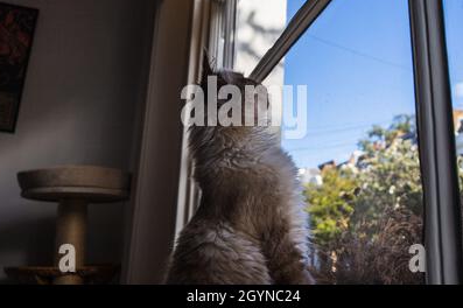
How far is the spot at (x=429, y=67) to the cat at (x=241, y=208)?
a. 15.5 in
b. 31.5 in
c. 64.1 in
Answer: a
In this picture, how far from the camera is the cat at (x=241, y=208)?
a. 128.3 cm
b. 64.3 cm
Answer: a
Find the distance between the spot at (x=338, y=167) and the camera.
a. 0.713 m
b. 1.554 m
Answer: b
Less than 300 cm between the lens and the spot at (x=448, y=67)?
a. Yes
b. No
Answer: a
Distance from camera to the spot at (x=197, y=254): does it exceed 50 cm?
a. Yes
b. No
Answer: a
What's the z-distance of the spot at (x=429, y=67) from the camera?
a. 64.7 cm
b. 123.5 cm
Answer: b
